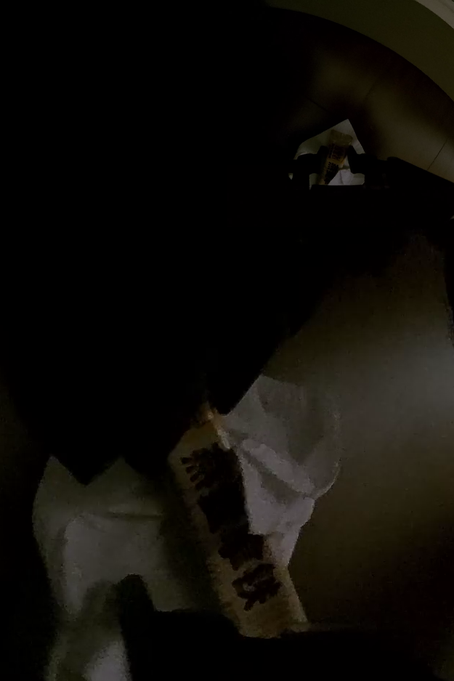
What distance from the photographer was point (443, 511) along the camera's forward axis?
0.313 metres

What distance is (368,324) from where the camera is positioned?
0.313 metres

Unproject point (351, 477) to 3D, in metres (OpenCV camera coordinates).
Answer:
(0.070, 0.012, 0.298)

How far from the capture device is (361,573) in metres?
0.288

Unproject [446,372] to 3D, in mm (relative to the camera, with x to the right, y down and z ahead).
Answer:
(145, -52, 329)

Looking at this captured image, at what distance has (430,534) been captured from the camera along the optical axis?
30.7cm

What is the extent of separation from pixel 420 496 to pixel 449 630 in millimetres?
85

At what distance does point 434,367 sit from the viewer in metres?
0.326

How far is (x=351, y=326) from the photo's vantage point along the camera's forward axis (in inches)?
12.14

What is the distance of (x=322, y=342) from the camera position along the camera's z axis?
0.301 meters

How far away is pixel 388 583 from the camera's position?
0.959 feet

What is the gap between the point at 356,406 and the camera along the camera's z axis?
30.4 cm

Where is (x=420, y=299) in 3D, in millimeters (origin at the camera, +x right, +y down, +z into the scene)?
(130, -98, 329)
